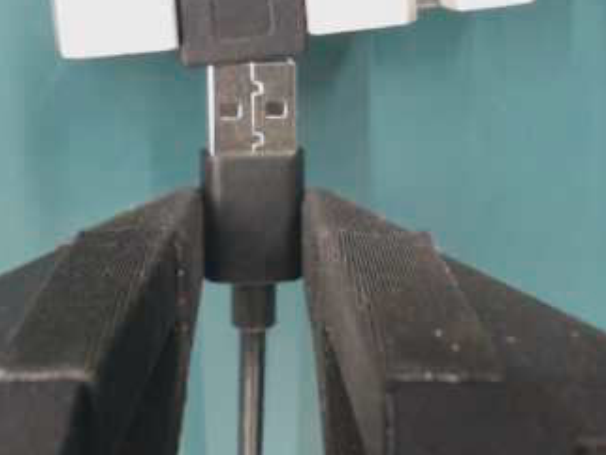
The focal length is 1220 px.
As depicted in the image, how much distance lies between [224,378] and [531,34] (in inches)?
2.84

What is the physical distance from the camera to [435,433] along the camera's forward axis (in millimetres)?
82

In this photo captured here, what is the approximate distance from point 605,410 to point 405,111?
106mm

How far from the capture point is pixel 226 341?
0.196 m

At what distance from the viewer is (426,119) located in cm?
18.7

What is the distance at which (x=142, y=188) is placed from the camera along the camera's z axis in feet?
0.604

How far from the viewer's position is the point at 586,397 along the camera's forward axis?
0.086m

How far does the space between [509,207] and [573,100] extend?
19 mm

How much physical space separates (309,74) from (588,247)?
52 millimetres

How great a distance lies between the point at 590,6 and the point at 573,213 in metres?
0.032

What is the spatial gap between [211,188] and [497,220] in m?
0.052

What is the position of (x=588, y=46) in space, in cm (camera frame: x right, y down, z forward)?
(4.3, -2.8, 18.7)

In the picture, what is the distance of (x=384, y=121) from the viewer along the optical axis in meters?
0.186

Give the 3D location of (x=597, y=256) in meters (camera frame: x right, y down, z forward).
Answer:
(0.046, 0.005, 0.195)

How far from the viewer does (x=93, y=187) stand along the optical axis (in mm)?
184

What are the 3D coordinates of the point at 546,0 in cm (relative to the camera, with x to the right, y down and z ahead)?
(3.6, -3.4, 18.4)

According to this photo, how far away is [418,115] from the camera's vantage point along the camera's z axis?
0.187 meters

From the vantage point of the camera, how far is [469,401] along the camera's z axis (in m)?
0.085
